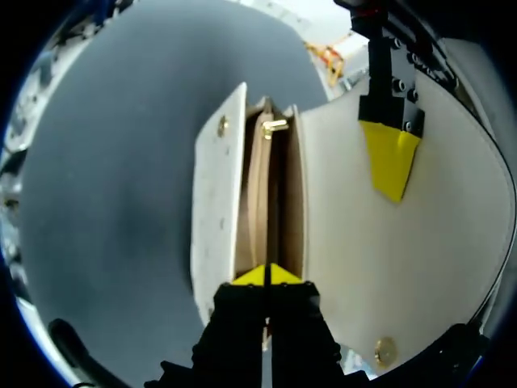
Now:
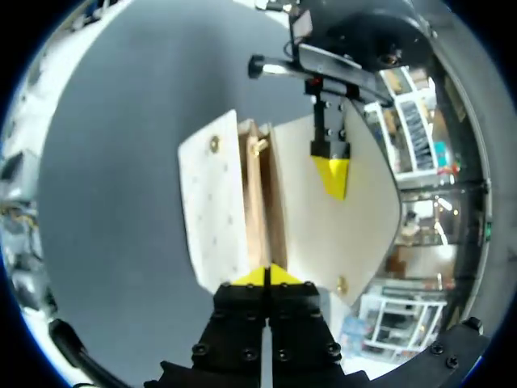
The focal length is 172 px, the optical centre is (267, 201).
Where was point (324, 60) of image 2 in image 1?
out of view
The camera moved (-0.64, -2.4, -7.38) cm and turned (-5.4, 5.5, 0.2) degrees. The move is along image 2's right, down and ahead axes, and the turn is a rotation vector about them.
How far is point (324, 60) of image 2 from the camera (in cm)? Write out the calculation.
Match in image 1: out of view, so can't triangulate
Depth: about 8.8 cm
